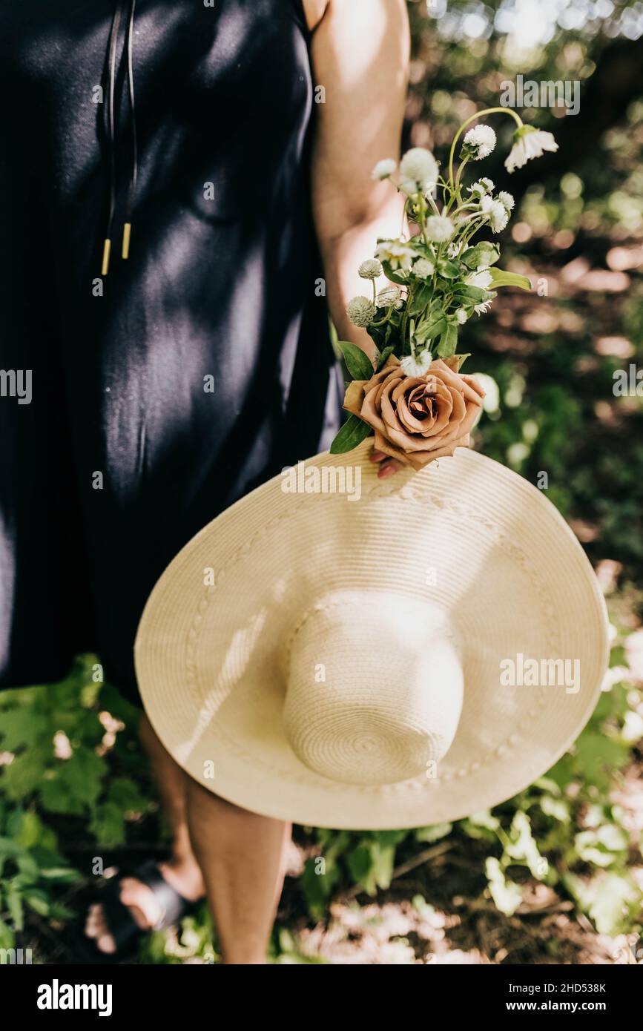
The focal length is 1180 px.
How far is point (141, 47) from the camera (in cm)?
102.1
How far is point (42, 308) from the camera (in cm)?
113.5
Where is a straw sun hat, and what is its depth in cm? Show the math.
Pixel: (374, 644)
Edge pixels: (139, 681), (601, 610)
Apparent size = sqrt((601 - 139)**2 + (681 - 610)**2) = 467 px
True size ~ 42.8 cm
Depth = focal length * true size / apparent size = 1180 * 42.8 / 467 = 108.1 cm
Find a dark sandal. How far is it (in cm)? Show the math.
Pixel: (124, 912)
Edge pixels: (92, 949), (168, 883)
Apparent size = sqrt((168 - 92)**2 + (949 - 883)**2) = 101 px
True size ~ 12.9 cm
Depth = focal length * true size / apparent size = 1180 * 12.9 / 101 = 150.7 cm
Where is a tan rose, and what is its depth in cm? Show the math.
Pixel: (417, 410)
Edge pixels: (344, 406), (477, 412)
Apparent size = sqrt((477 - 344)**2 + (412 - 406)**2) = 133 px
True size ~ 10.8 cm
Depth = focal length * true size / apparent size = 1180 * 10.8 / 133 = 95.8 cm
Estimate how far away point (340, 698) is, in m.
1.033
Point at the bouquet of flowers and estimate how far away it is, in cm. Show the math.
Pixel: (430, 299)
Edge pixels: (386, 454), (486, 110)
Apparent size = sqrt((486 - 386)**2 + (454 - 110)**2) = 358 px
True size ~ 29.0 cm
Depth = focal length * true size / apparent size = 1180 * 29.0 / 358 = 95.6 cm
